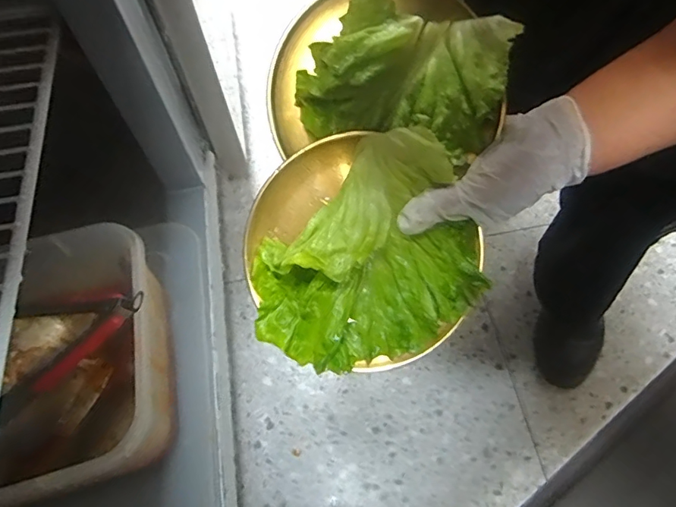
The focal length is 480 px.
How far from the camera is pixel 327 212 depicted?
33.6 centimetres

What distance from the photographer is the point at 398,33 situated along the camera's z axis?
13.18 inches

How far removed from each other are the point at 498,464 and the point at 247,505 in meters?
0.323

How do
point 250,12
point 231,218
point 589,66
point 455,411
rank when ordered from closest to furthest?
1. point 589,66
2. point 455,411
3. point 231,218
4. point 250,12

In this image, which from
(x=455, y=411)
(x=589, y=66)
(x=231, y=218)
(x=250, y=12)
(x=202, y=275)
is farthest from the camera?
(x=250, y=12)

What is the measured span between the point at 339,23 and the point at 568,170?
19.0 cm

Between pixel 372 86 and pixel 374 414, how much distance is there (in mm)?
481

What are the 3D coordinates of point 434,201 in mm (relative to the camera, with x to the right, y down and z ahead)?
(67, -36, 332)

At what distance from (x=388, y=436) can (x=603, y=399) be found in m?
0.306

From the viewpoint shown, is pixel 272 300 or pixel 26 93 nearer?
pixel 272 300

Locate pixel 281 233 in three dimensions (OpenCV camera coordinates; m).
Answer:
(-0.041, -0.015, 0.356)

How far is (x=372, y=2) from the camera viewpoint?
336 mm

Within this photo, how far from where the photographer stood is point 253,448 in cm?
64.4

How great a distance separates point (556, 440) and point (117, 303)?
560 millimetres

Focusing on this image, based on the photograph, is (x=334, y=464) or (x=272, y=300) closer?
(x=272, y=300)

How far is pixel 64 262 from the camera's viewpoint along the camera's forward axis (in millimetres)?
547

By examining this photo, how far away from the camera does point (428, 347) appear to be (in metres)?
0.341

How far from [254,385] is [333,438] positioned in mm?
134

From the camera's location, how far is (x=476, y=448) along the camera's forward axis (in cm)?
63.5

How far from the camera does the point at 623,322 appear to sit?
0.707m

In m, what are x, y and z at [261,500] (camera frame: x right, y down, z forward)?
(-0.094, 0.305, 0.608)

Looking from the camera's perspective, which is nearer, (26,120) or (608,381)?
(26,120)

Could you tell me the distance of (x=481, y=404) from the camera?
0.670 metres
